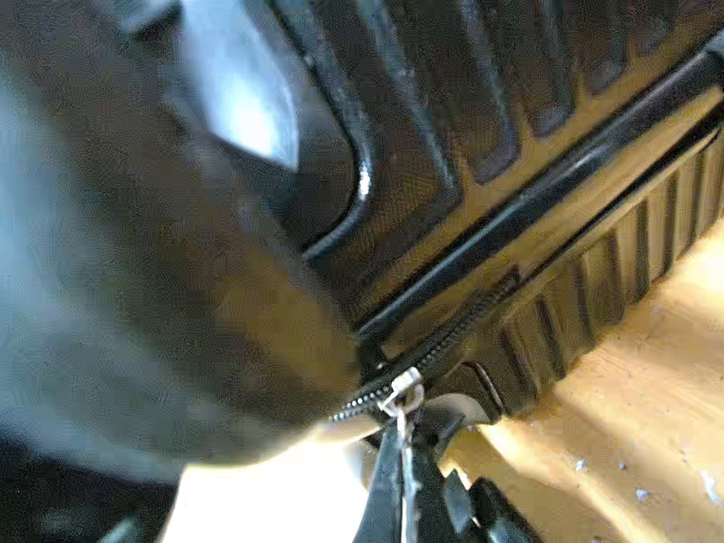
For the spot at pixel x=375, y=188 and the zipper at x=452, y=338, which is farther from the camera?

The more distant is the zipper at x=452, y=338.

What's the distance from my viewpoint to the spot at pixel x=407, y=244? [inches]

Somewhere near 3.1 in.

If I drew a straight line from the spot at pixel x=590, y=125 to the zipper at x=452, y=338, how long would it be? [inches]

It comes to 2.8 in.

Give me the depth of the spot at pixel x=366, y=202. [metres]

Maybe 0.071 m.

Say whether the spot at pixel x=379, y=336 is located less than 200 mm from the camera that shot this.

yes

